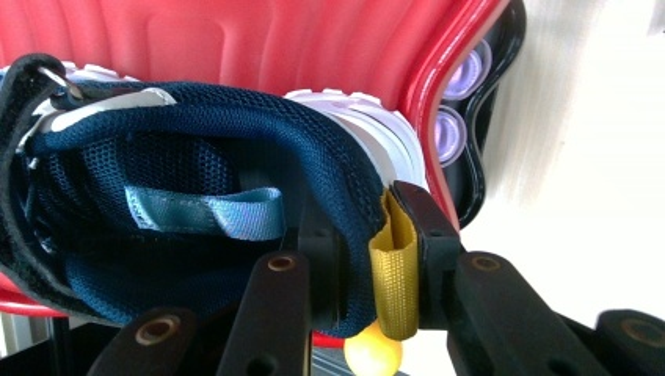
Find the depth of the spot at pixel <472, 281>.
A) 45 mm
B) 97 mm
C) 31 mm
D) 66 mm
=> D
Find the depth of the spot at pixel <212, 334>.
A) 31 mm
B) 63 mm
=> B
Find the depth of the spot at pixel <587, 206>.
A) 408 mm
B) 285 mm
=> A
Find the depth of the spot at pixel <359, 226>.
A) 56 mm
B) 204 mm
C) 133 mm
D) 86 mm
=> D
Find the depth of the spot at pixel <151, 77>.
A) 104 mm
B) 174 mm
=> B
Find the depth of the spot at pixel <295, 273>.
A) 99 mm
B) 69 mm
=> B
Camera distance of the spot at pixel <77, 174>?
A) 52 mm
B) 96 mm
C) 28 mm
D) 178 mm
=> B
